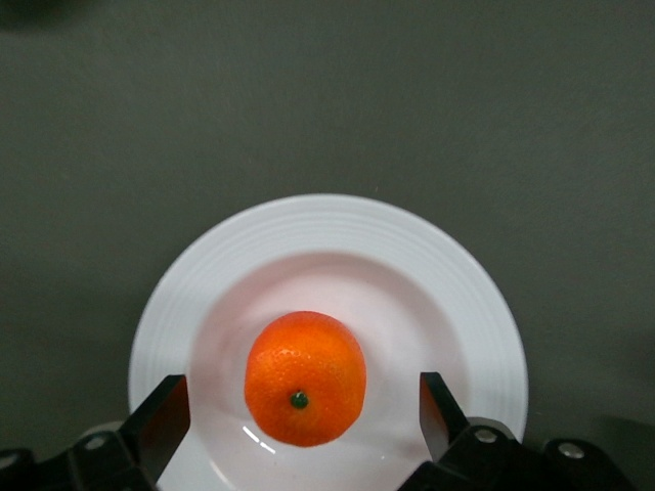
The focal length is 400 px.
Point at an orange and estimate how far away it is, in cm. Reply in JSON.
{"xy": [305, 368], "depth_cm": 18.9}
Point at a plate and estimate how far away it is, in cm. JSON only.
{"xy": [355, 260], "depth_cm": 22.6}
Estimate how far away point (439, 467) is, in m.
0.086
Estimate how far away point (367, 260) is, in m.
0.224
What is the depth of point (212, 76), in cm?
24.6
